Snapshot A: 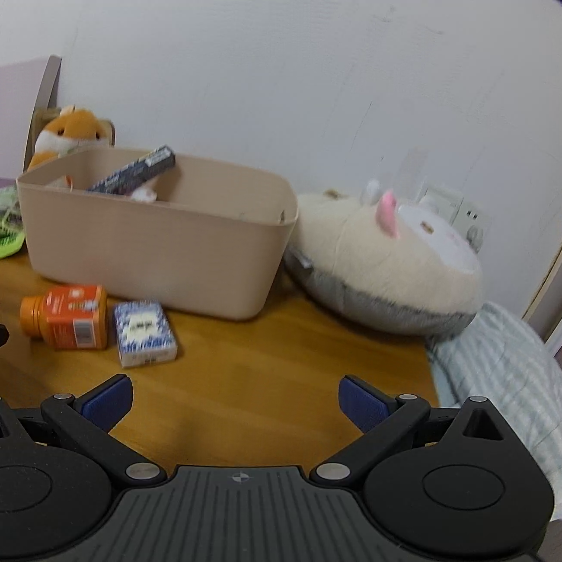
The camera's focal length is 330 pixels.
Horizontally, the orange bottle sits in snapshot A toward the left.
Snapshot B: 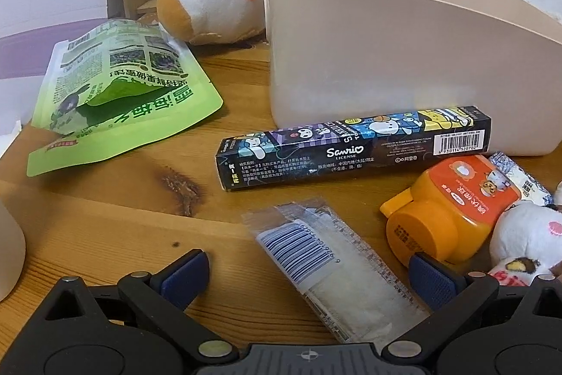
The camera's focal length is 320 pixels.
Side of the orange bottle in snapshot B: right.
